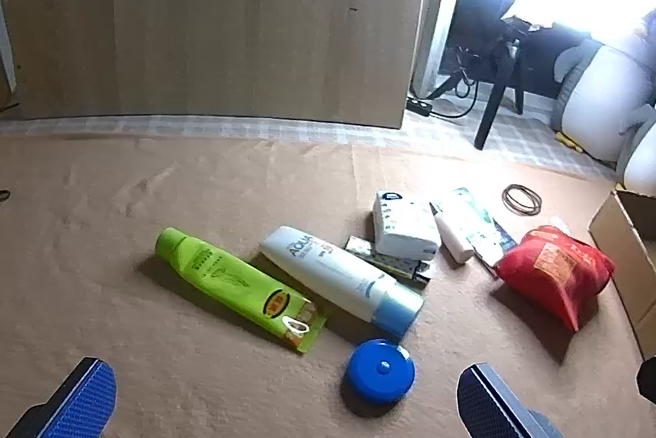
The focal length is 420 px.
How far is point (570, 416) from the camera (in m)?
0.27
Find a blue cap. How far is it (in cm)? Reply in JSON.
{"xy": [399, 308], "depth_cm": 30.5}
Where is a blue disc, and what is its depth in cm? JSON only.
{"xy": [380, 371], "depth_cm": 28.3}
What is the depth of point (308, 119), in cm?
52.5
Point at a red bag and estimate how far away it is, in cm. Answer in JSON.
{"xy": [552, 268], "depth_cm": 31.7}
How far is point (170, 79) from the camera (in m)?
0.49
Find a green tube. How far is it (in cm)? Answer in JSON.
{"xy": [231, 280], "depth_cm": 33.2}
